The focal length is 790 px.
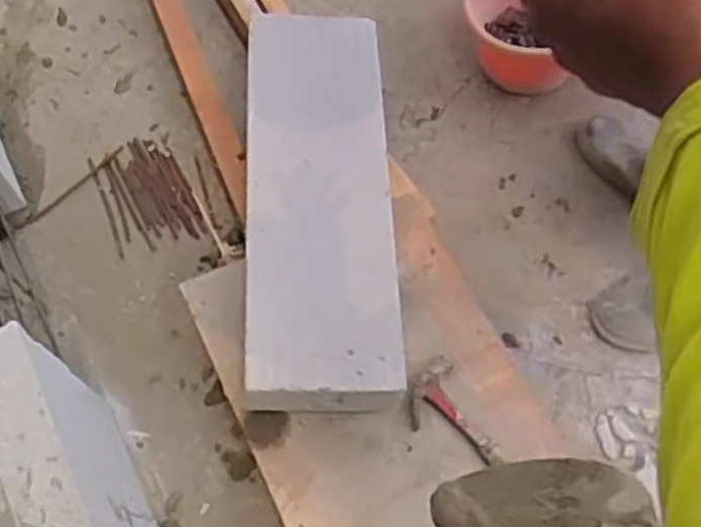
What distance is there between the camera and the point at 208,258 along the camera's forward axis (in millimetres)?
1271

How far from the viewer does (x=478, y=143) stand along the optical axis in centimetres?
138.6

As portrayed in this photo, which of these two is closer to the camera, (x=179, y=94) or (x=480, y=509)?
(x=480, y=509)

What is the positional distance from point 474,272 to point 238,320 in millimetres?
385

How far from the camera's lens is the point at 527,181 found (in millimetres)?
1344

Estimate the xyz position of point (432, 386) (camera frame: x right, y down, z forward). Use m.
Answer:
(0.112, 0.168, 1.115)

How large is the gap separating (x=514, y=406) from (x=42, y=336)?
70.2cm

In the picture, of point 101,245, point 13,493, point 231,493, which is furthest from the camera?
point 101,245

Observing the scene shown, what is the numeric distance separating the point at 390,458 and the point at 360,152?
17.14 inches

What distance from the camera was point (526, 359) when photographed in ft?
4.015

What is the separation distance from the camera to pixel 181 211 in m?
1.314

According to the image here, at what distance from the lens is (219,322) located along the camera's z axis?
1.105 metres

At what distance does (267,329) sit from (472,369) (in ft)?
1.060

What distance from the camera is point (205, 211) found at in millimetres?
1295

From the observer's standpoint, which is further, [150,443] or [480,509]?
[150,443]

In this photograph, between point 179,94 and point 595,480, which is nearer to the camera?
point 595,480

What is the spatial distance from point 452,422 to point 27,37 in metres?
1.076

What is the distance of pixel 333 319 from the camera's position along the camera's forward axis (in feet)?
3.400

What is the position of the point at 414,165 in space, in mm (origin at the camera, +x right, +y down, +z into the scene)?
(106, -167, 1341)

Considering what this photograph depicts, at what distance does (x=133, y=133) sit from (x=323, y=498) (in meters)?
0.711

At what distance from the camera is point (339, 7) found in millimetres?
1534

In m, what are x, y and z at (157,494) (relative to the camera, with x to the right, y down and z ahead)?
(-0.276, 0.327, 1.142)

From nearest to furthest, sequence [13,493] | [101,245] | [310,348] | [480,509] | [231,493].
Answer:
[480,509], [13,493], [310,348], [231,493], [101,245]
